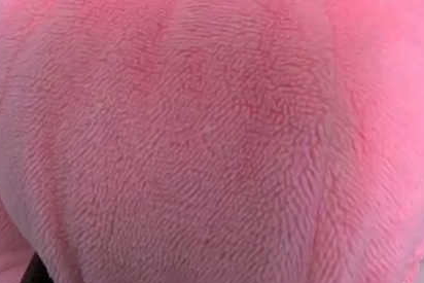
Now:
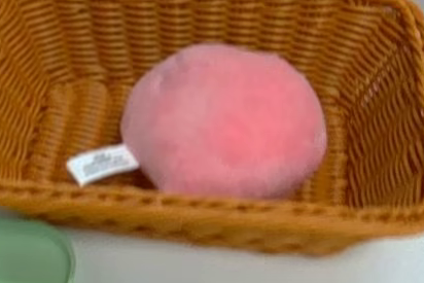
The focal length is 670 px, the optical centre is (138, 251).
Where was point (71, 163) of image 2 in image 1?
out of view
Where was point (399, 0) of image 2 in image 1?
out of view
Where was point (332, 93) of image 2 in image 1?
out of view
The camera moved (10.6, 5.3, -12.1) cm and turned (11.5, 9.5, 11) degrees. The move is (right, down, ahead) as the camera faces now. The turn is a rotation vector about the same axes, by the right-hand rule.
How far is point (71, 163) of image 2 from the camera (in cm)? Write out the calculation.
Match in image 1: out of view, so can't triangulate
Depth ~ 40.3 cm
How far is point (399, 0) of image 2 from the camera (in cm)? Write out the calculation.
Match in image 1: out of view, so can't triangulate
Depth ~ 43.6 cm
